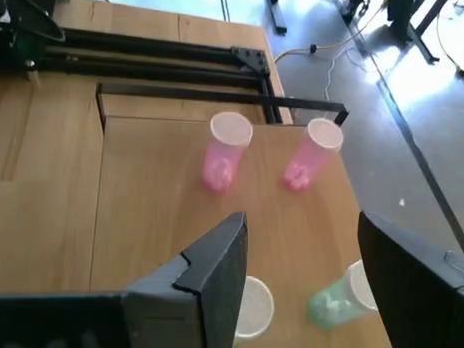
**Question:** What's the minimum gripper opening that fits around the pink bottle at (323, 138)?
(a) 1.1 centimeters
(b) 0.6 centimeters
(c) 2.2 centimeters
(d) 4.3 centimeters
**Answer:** (c)

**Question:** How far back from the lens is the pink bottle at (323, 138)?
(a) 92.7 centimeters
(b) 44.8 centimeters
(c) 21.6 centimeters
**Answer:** (c)

